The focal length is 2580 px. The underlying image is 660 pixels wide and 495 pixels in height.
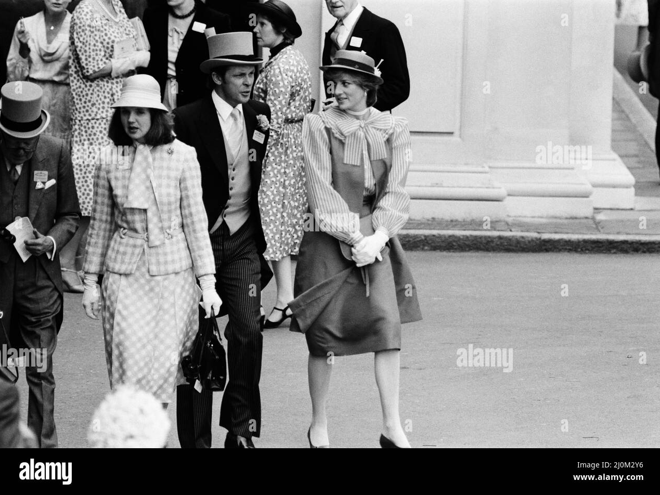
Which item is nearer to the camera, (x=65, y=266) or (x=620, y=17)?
(x=65, y=266)

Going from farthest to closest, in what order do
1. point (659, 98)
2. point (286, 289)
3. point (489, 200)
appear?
1. point (659, 98)
2. point (489, 200)
3. point (286, 289)

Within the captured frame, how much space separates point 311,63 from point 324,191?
12.6m

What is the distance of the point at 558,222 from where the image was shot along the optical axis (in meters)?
25.3

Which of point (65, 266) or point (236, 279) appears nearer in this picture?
point (236, 279)

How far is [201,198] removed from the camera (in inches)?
467

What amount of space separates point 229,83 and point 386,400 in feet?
5.89

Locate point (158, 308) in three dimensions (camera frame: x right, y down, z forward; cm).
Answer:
(-78, 28, 1171)

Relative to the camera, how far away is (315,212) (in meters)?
12.9

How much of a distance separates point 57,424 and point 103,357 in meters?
2.81

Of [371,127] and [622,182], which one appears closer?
[371,127]

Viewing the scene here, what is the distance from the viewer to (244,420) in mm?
12664

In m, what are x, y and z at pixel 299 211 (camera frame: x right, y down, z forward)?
(-0.21, -0.24, 17.72)

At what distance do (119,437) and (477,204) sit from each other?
717 inches

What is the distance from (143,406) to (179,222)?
5.19 meters

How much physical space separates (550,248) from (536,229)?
88 cm

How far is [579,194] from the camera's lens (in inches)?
1005

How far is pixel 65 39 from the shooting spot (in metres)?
20.1

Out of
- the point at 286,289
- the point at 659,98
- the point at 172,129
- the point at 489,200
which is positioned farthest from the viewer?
the point at 659,98

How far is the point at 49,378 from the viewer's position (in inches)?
495

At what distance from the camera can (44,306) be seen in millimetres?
12579

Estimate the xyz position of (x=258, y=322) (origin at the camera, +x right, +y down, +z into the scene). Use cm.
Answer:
(-36, 37, 1280)

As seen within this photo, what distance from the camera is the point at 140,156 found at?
11.8m
